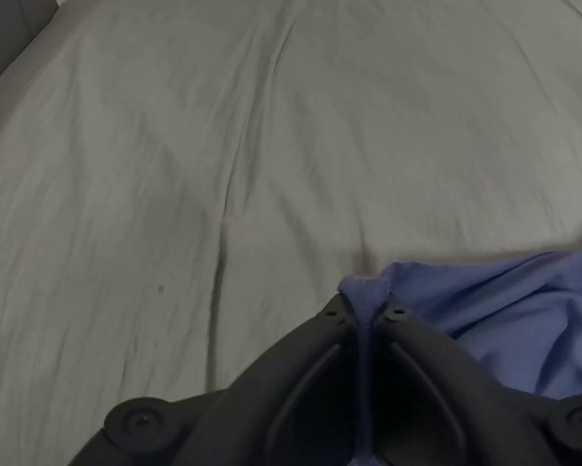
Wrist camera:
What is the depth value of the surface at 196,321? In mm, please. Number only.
171
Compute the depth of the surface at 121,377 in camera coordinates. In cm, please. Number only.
16.1
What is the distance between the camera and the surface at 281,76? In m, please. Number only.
0.253
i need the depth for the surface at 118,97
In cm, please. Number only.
27.4
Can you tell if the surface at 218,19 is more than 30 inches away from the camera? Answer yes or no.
no
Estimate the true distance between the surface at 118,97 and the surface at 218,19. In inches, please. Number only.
6.3
